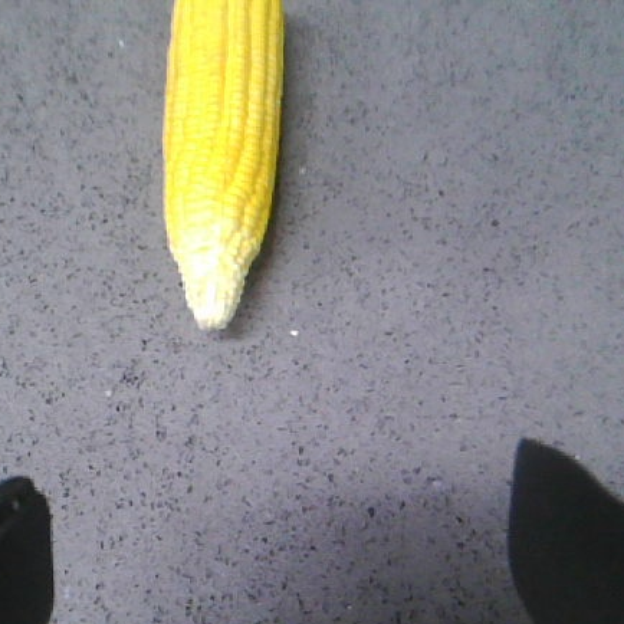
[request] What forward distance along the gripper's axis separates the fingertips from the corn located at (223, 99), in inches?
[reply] 7.9 in
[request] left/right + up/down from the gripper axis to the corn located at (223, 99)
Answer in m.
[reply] left: 0.024 m and up: 0.057 m
